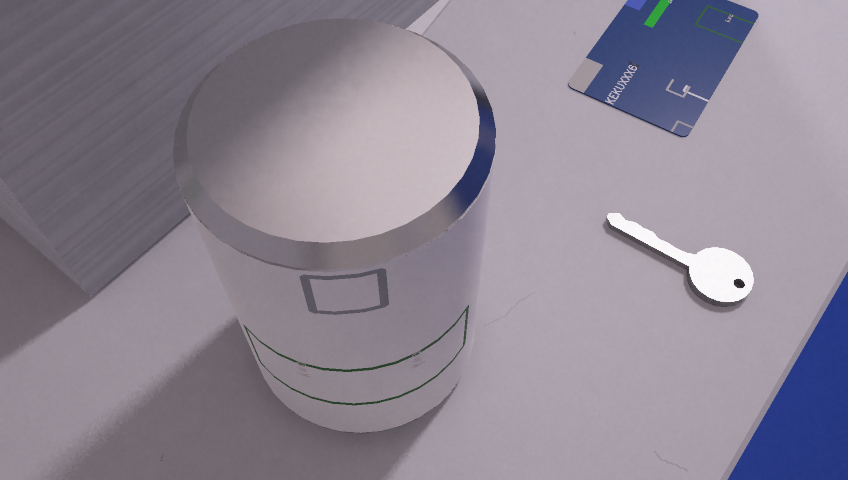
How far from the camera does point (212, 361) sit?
266 millimetres

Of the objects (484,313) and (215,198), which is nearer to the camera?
(215,198)

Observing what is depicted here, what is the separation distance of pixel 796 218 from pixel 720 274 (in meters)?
0.044

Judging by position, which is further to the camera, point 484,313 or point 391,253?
point 484,313

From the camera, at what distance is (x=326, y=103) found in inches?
7.15

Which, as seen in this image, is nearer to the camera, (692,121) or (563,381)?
(563,381)

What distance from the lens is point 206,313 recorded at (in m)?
0.276

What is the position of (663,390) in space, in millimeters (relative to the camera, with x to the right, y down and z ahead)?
(79, 49, 260)

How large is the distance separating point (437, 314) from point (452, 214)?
3.8cm

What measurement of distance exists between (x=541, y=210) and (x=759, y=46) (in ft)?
0.439

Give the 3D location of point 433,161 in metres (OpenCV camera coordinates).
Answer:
(0.002, -0.017, 0.172)

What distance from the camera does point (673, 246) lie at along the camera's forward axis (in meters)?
0.286

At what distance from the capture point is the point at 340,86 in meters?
0.184

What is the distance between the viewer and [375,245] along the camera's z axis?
0.163 metres

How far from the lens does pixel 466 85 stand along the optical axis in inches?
7.26

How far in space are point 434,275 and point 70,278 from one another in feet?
0.532

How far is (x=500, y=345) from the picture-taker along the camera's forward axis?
0.883 ft
